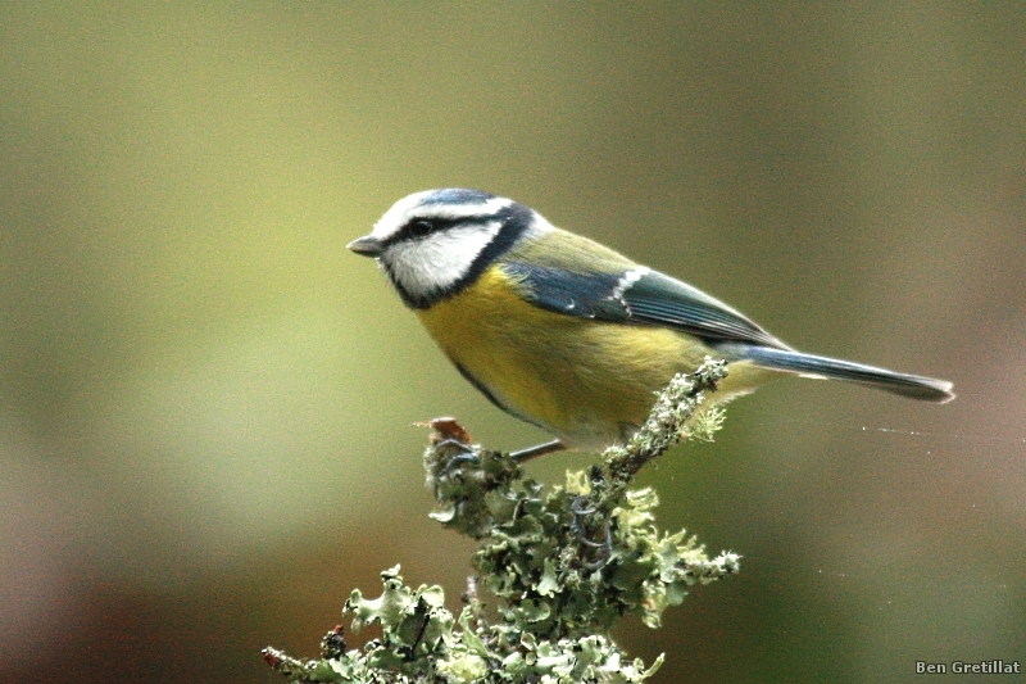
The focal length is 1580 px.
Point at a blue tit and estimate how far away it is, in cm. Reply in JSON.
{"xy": [575, 317], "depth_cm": 29.0}
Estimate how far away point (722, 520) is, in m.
0.324
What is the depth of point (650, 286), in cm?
29.8
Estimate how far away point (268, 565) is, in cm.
33.6
